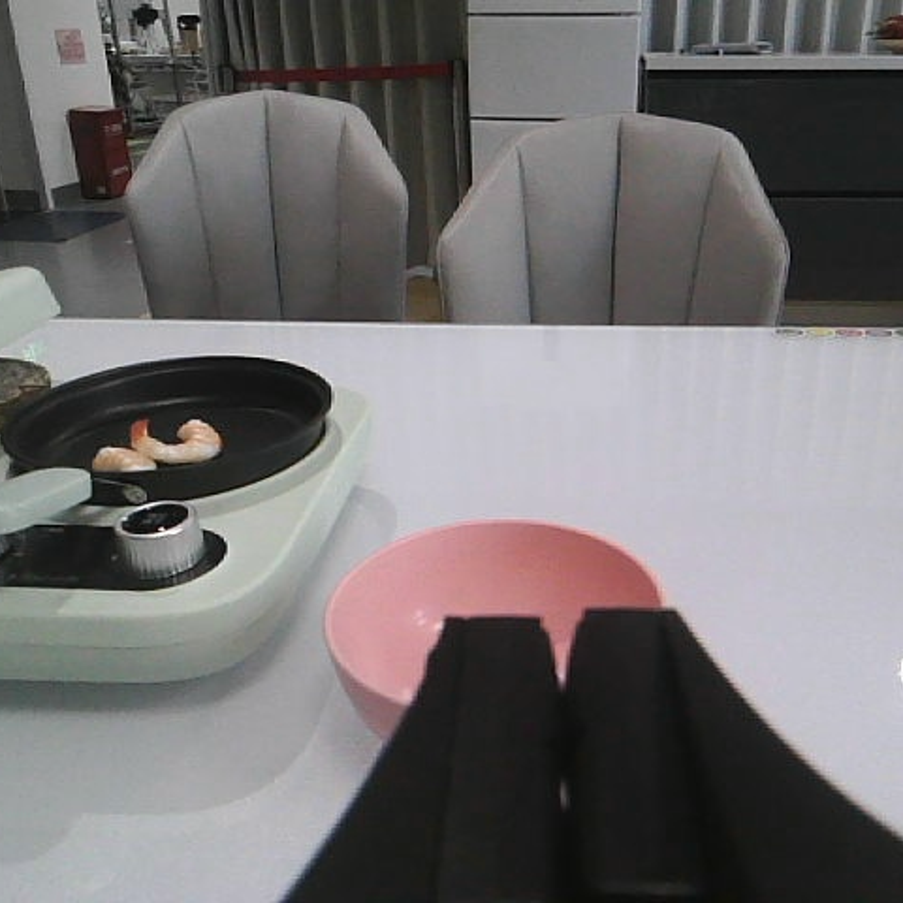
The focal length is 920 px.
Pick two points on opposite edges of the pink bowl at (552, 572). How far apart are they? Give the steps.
Physical size ≈ 12.5 cm
Edge pixels: (335, 659), (626, 550)
Apparent size = sqrt((626 - 335)^2 + (659 - 550)^2) = 311 px
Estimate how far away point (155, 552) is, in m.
0.373
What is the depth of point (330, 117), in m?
1.734
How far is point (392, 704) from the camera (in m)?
0.308
